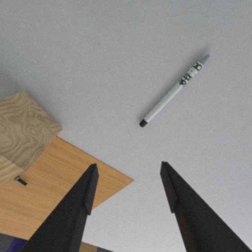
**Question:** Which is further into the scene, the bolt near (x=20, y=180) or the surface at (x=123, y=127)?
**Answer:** the bolt near (x=20, y=180)

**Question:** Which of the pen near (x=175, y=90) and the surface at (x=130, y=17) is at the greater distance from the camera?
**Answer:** the pen near (x=175, y=90)

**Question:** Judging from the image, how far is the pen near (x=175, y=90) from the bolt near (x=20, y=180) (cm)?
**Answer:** 27.7 centimetres

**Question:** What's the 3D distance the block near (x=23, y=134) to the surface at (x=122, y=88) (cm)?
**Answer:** 10.4 centimetres

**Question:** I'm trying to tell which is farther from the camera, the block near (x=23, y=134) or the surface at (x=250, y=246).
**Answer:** the surface at (x=250, y=246)

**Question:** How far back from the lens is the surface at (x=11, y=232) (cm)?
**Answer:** 34.2 centimetres

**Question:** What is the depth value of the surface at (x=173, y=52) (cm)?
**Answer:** 11.3 centimetres

